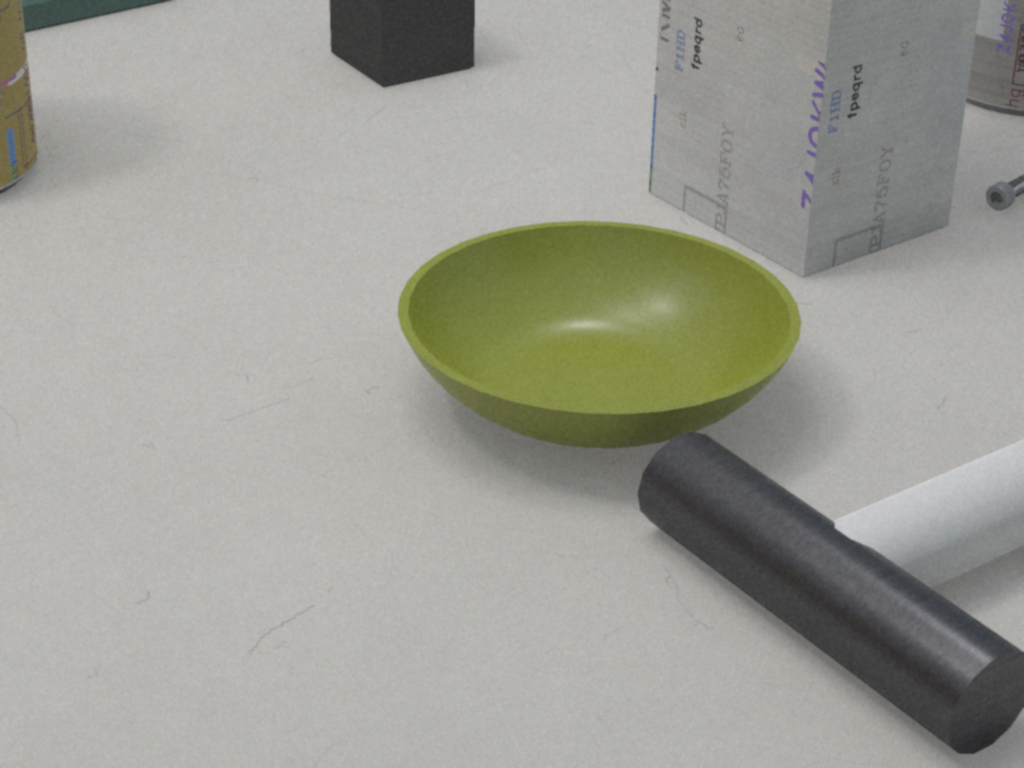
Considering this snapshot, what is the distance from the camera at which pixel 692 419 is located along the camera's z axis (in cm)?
53.5

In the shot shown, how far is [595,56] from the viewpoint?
2.687ft

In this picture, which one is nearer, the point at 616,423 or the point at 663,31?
the point at 616,423

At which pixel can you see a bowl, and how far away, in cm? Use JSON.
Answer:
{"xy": [598, 330], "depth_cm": 61.2}

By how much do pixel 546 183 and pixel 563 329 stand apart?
11.5cm

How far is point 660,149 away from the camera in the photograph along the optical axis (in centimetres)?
69.5

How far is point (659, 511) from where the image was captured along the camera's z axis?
0.514m

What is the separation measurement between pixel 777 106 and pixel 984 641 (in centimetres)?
24.1

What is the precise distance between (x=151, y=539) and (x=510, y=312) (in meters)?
0.142

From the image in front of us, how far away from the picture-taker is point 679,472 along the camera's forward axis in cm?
51.1

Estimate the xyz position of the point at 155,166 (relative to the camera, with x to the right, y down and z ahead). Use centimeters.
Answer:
(-12.7, -7.7, 72.0)

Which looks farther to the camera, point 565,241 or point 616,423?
point 565,241

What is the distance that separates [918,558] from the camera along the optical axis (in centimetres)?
48.8

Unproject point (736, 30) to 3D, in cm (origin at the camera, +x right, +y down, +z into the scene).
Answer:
(7.2, -11.3, 64.5)

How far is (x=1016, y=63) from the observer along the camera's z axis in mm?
760

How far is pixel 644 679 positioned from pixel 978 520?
9.4 cm

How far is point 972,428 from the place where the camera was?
1.892 feet

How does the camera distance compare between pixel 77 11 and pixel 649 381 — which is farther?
pixel 77 11
